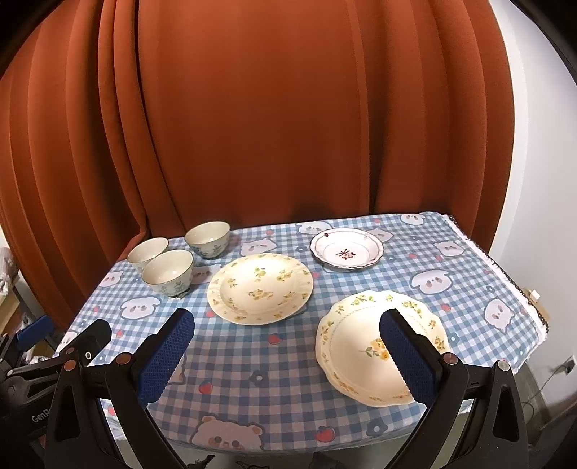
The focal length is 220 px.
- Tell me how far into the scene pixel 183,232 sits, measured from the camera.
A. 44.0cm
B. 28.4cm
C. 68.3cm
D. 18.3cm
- C
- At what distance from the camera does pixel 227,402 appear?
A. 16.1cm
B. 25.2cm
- B
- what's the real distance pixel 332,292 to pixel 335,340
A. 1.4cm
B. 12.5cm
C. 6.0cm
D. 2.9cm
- B
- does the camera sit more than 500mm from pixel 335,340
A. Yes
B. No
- B
